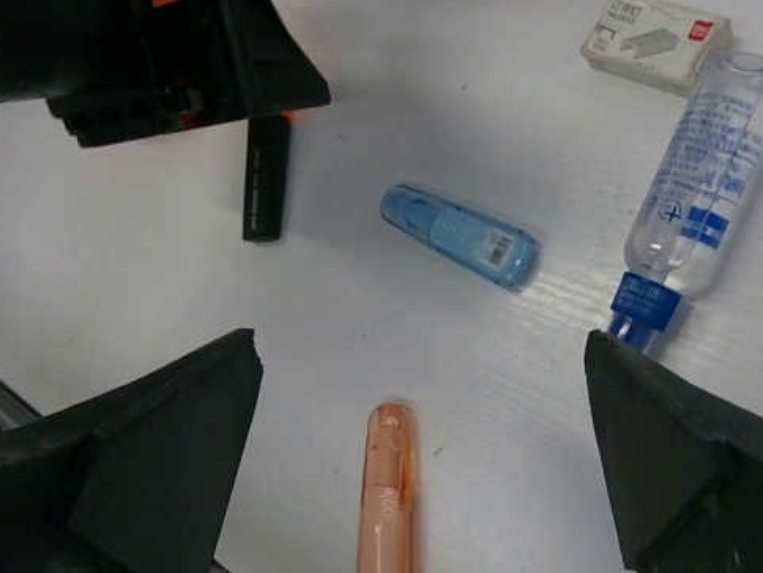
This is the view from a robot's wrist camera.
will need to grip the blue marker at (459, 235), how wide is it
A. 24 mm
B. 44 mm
A

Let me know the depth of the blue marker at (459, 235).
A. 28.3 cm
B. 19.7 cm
A

